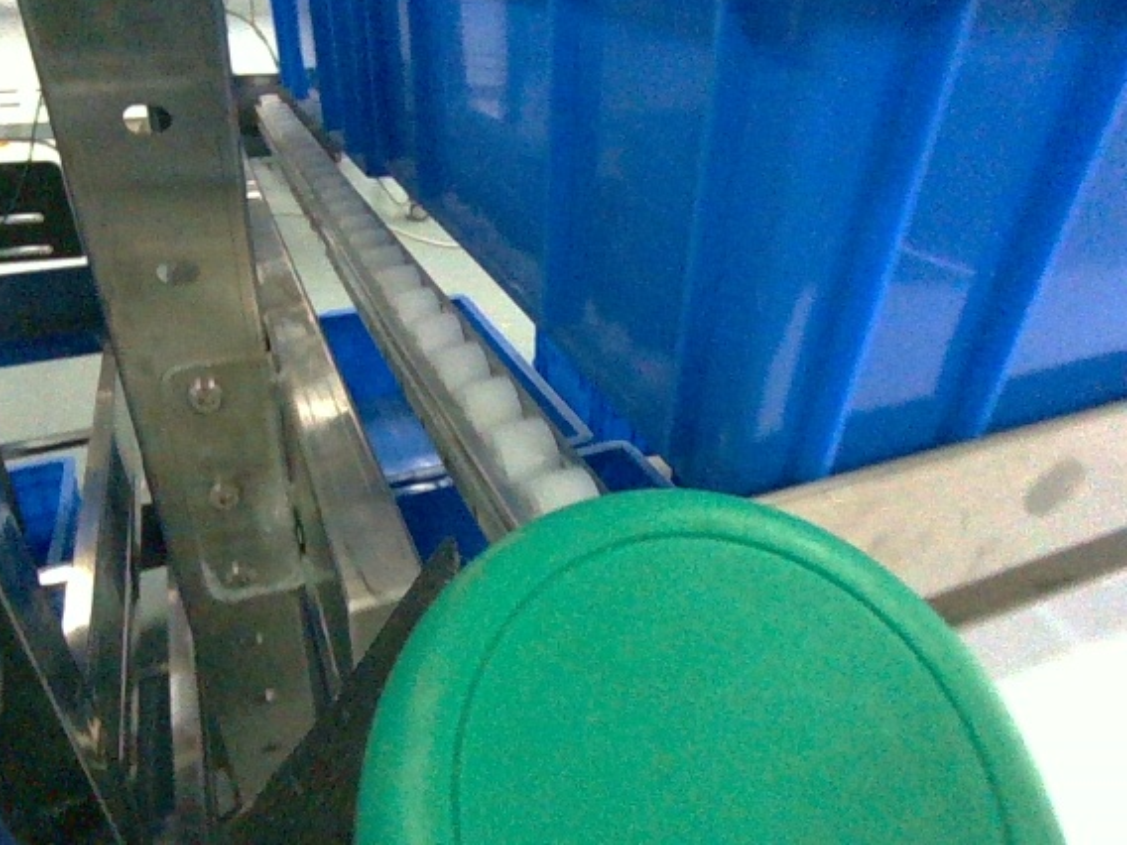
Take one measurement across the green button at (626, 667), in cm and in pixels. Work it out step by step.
Real span ≈ 5.1 cm
Edge pixels: (393, 667), (981, 667)
Apparent span = 981 − 393 = 588 px
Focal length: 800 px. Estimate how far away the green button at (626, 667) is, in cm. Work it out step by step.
Depth = focal length × real span ÷ apparent span = 800 × 5.1 ÷ 588 = 6.9 cm
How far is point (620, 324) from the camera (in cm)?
28.8
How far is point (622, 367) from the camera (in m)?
0.292
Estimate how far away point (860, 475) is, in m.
0.229
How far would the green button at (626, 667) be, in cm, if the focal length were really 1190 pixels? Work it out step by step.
Depth = focal length × real span ÷ apparent span = 1190 × 5.1 ÷ 588 = 10.3 cm
